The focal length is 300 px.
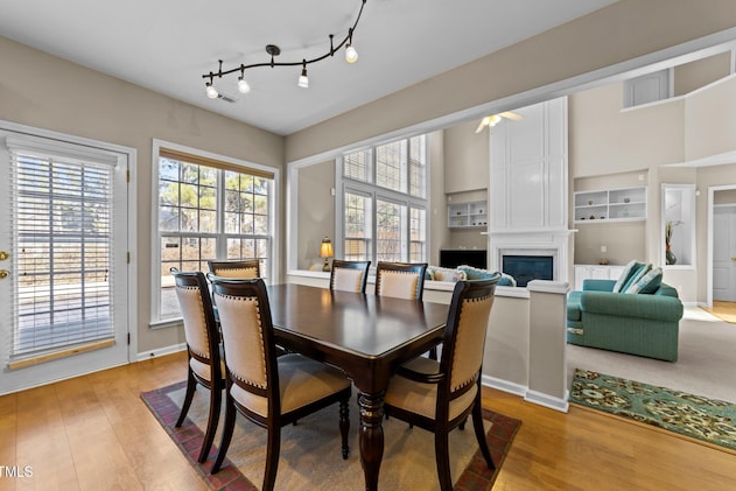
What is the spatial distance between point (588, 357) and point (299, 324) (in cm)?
326

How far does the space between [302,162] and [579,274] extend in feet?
19.4

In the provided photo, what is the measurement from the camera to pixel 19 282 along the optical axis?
238cm

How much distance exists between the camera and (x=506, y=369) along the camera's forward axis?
246 centimetres

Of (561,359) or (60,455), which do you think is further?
(561,359)

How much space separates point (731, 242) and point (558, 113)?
14.1ft

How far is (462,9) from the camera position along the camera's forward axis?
2.03m

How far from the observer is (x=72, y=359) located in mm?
2640

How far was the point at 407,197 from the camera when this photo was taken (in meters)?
6.69

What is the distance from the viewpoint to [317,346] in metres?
1.34

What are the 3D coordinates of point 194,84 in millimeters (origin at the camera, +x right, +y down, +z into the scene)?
(-1718, -1589, 2966)

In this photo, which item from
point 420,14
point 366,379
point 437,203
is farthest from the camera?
point 437,203

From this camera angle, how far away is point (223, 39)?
232 centimetres

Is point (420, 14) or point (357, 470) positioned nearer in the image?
point (357, 470)

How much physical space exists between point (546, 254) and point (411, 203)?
2.99 m

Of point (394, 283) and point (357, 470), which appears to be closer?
point (357, 470)

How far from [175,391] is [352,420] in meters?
1.49

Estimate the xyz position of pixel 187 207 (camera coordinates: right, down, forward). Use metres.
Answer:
(-2.05, -0.43, 3.40)

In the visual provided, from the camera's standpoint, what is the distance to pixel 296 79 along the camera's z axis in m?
2.92

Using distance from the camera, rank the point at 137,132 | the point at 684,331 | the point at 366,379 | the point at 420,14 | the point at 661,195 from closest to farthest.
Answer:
the point at 366,379
the point at 420,14
the point at 137,132
the point at 684,331
the point at 661,195

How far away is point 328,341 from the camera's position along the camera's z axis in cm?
132

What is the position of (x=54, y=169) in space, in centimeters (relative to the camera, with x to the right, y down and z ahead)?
(-266, -64, 255)

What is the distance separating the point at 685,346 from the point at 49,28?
6744mm
